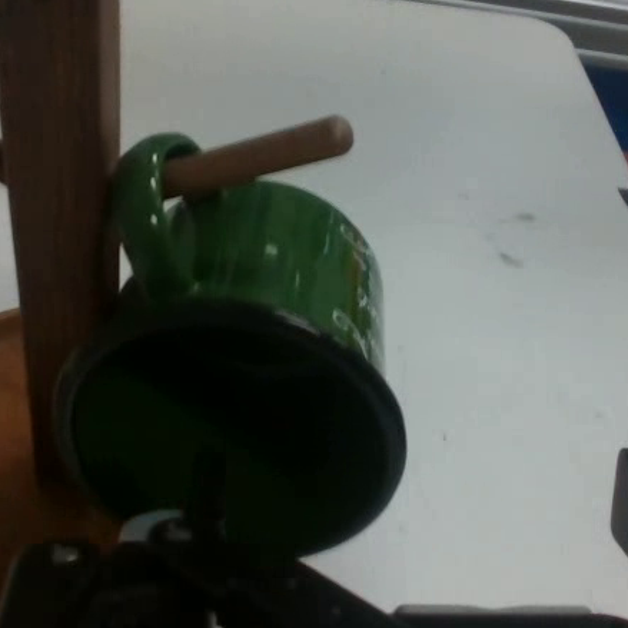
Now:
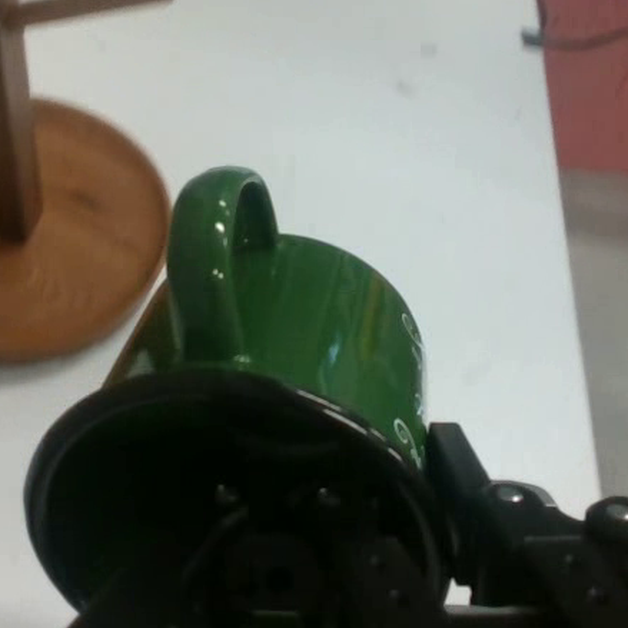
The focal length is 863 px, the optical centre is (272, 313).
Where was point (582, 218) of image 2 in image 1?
hidden
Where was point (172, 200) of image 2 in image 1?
hidden
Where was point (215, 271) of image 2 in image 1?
moved
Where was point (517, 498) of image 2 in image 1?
on the gripper
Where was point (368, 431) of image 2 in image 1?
moved
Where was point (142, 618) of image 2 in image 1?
on the gripper
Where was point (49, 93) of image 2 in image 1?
hidden
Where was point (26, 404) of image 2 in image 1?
out of view
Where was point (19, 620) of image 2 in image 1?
out of view
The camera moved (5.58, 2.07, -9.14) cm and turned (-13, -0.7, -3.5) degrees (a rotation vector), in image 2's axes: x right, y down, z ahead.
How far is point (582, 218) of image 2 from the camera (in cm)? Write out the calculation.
Match in image 1: hidden, so can't triangulate
Estimated depth ≈ 148.2 cm
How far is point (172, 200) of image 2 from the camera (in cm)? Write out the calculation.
Match in image 1: hidden, so can't triangulate
Estimated depth ≈ 45.6 cm
